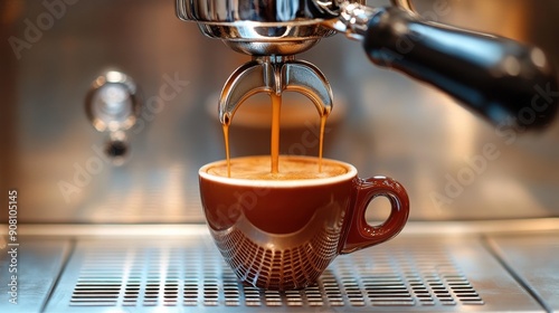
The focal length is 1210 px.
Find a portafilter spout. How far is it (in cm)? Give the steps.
Pixel: (274, 83)
Edges: (224, 87), (325, 79)
Size in pixels = sqrt((325 - 224)^2 + (87 - 79)^2) = 101 px
True size: about 4.1 cm
Distance = focal length * true size / size in pixels = 1210 * 4.1 / 101 = 49.1 cm
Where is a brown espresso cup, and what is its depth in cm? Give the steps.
Pixel: (293, 218)
Edges: (208, 220), (407, 211)
Size in pixels = sqrt((407 - 208)^2 + (220 - 211)^2) = 199 px
True size: about 8.1 cm
Distance = focal length * true size / size in pixels = 1210 * 8.1 / 199 = 49.3 cm
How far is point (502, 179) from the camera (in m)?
0.582
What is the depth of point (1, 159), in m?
0.565
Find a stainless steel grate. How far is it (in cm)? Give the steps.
Pixel: (223, 286)
Edges: (75, 280), (477, 293)
Size in pixels = sqrt((477 - 75)^2 + (293 - 280)^2) = 402 px
True size: about 16.9 cm
Distance = focal length * true size / size in pixels = 1210 * 16.9 / 402 = 50.9 cm
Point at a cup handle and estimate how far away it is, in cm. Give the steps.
Pixel: (359, 209)
Edges: (348, 253), (395, 180)
Size in pixels = sqrt((395 - 348)^2 + (253 - 180)^2) = 87 px
True size: about 3.6 cm
Distance = focal length * true size / size in pixels = 1210 * 3.6 / 87 = 50.1 cm
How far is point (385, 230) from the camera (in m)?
0.509
